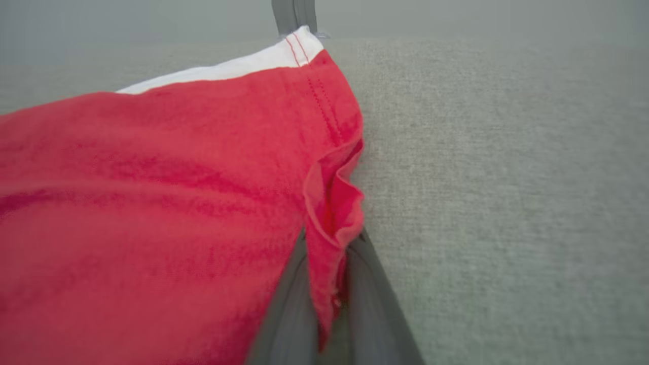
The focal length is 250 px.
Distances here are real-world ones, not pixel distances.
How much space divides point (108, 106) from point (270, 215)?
0.378ft

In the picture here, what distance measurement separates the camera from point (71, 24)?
19.35 inches

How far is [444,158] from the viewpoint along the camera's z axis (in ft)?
0.352

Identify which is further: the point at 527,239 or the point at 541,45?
the point at 541,45

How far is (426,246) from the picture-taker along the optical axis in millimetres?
86

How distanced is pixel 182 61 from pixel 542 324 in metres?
0.244

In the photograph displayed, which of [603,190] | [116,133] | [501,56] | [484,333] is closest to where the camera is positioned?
[484,333]

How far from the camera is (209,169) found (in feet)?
0.358

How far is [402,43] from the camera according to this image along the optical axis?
6.73 inches

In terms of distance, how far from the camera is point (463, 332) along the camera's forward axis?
0.235ft

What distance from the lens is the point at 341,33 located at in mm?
457

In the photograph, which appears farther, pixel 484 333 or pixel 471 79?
pixel 471 79

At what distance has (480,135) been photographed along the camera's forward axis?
11.3 centimetres

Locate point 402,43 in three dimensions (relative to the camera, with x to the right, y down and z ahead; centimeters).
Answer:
(5.4, -9.5, 17.1)

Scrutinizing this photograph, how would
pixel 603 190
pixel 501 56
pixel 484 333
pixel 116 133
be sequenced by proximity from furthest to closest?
pixel 501 56 > pixel 116 133 > pixel 603 190 > pixel 484 333

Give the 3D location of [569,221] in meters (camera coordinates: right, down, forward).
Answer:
(0.089, 0.015, 0.087)

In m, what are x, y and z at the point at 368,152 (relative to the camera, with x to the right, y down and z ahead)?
(0.020, -0.013, 0.112)

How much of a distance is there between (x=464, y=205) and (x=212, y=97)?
5.27 inches

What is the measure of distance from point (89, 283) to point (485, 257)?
0.454 ft

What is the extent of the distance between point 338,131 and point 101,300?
0.111 meters

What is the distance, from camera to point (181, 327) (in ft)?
0.249

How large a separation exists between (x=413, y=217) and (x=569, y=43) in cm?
18.2

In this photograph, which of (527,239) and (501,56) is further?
(501,56)
